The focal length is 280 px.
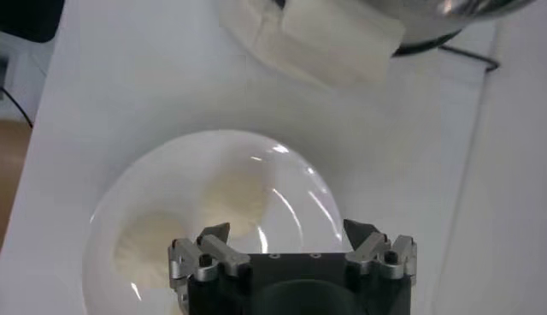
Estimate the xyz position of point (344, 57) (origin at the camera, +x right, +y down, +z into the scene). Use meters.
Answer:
(0.045, -0.069, 0.184)

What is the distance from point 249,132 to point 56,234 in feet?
0.80

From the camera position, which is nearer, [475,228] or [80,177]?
[80,177]

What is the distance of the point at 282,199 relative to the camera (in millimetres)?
369

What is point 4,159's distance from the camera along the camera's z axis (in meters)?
0.92

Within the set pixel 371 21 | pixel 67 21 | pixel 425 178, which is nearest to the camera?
pixel 371 21

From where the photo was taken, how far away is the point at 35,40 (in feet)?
2.35

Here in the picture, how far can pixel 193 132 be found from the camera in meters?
0.34

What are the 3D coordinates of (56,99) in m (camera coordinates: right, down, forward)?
(-0.242, -0.069, 0.308)

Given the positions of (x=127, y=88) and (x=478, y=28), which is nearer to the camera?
(x=127, y=88)

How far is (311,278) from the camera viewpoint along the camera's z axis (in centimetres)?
14.2

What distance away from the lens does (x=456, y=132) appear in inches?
17.46

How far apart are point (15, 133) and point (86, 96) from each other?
2.913 ft

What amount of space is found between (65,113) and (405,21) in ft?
1.13

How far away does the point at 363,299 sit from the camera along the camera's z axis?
0.13m

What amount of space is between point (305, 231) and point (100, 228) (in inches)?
9.56

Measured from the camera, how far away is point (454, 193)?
447mm

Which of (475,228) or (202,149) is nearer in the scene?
(202,149)

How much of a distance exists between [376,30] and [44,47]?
0.89m

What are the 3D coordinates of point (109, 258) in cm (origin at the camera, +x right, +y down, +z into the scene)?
(-18.5, 10.6, 31.1)

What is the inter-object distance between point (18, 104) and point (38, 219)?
638 millimetres

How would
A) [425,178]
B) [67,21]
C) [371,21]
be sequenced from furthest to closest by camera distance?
[425,178], [67,21], [371,21]

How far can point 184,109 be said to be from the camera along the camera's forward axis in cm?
34.1
